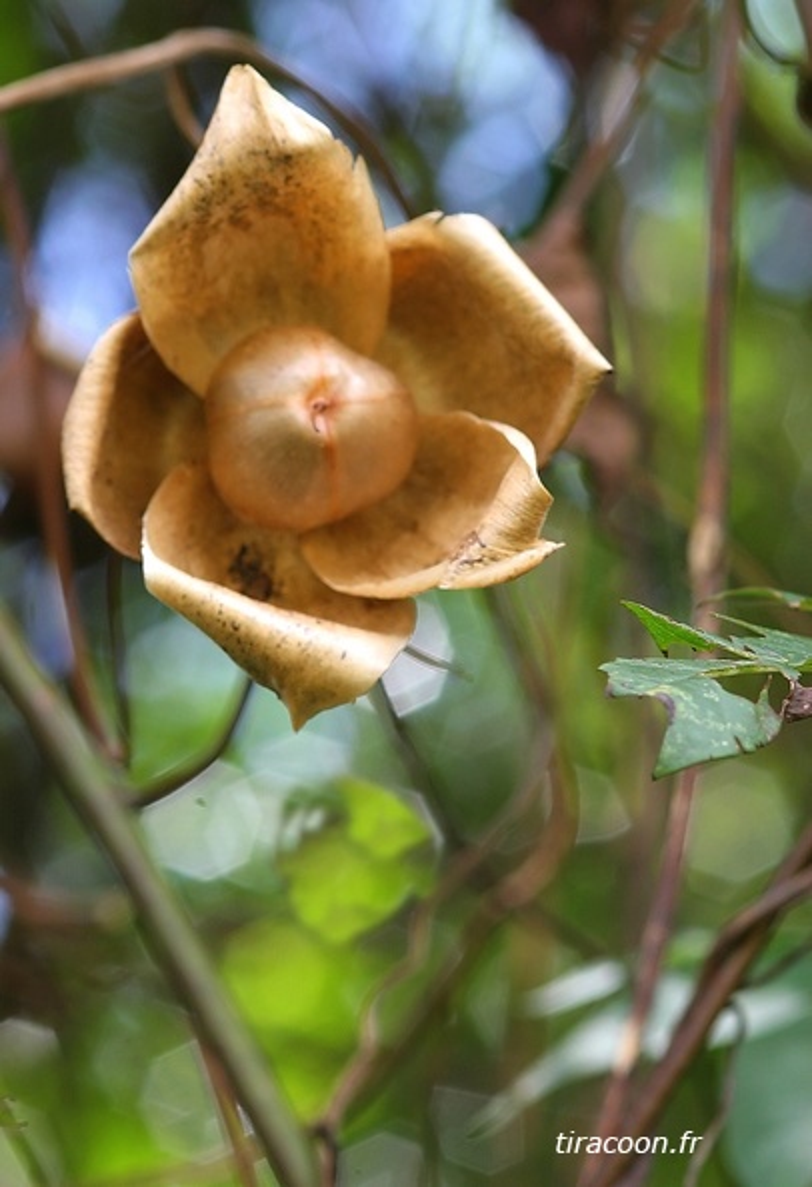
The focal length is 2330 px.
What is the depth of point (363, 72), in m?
0.59
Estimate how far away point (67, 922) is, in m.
0.52
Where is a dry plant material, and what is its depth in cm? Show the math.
Pixel: (317, 408)
Opposite edges: (281, 96), (341, 702)
Span in pixels = √((341 − 281)² + (702 − 96)²) = 609 px
True span ≈ 9.1 cm
Distance from the camera = focal length × true span ÷ span in pixels = 2330 × 9.1 ÷ 609 = 34.8 cm
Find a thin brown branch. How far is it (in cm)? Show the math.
Pixel: (701, 568)
Opposite edges: (597, 1184), (733, 0)
Span in pixels = √((733 − 597)² + (1184 − 0)²) = 1192 px
True span ≈ 21.4 cm
Distance from the camera = focal length × true span ÷ span in pixels = 2330 × 21.4 ÷ 1192 = 41.8 cm
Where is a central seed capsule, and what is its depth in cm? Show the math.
Pixel: (307, 430)
Opposite edges: (207, 414), (417, 446)
Span in pixels = √((417 − 207)² + (446 − 414)²) = 212 px
True span ≈ 3.2 cm
Distance from the camera = focal length × true span ÷ span in pixels = 2330 × 3.2 ÷ 212 = 35.2 cm
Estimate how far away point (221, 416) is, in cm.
34.8
